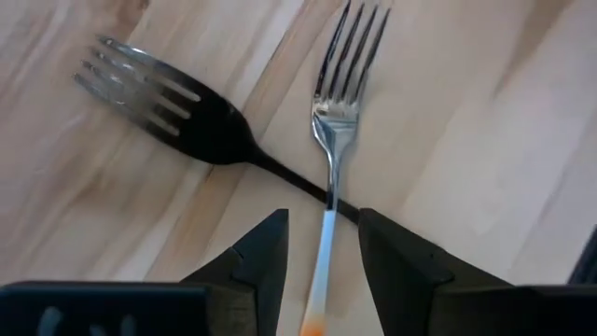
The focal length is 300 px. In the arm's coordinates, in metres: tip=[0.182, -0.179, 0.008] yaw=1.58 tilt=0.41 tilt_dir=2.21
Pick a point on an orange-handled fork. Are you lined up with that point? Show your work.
Orange-handled fork: pixel (331, 177)
Spot straight below the gripper: (309, 211)
Gap right in the picture ≈ 0.009 m
Gap up in the picture ≈ 0.014 m
Picture right, in the arm's axes = (cos(yaw), sin(yaw)) = (cos(1.58), sin(1.58)) = (-0.009, 1.000)
Picture up, in the arm's axes = (-sin(yaw), cos(yaw)) = (-1.000, -0.009)
Move = gap right · picture right + gap up · picture up = 0.009 · (-0.009, 1.000) + 0.014 · (-1.000, -0.009) = (-0.014, 0.009) m
New position = tip + move = (0.182, -0.179) + (-0.014, 0.009) = (0.168, -0.170) m
Distance to move = √((-0.014)² + 0.009²) = 0.017 m
Lined up (within 0.02 m)? 0.017 < 0.02, so yes
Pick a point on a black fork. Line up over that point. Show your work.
Black fork: pixel (187, 126)
Spot straight below the gripper: (309, 211)
Gap right in the picture ≈ -0.047 m
Gap up in the picture ≈ 0.035 m
Picture right, in the arm's axes = (cos(yaw), sin(yaw)) = (cos(1.58), sin(1.58)) = (-0.009, 1.000)
Picture up, in the arm's axes = (-sin(yaw), cos(yaw)) = (-1.000, -0.009)
Move = gap right · picture right + gap up · picture up = -0.047 · (-0.009, 1.000) + 0.035 · (-1.000, -0.009) = (-0.035, -0.047) m
New position = tip + move = (0.182, -0.179) + (-0.035, -0.047) = (0.147, -0.226) m
Distance to move = √((-0.035)² + (-0.047)²) = 0.059 m
Lined up before the move (within 0.02 m)? 0.059 ≥ 0.02, so no
